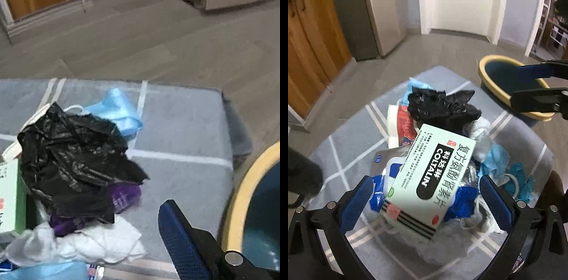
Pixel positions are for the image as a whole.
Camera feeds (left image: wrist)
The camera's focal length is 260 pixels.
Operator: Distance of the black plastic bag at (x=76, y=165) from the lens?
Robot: 203 mm
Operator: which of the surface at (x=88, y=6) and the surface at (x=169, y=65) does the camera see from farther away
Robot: the surface at (x=88, y=6)
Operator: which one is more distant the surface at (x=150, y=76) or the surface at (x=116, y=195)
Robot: the surface at (x=150, y=76)
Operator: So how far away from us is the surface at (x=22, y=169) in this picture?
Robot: 181 mm
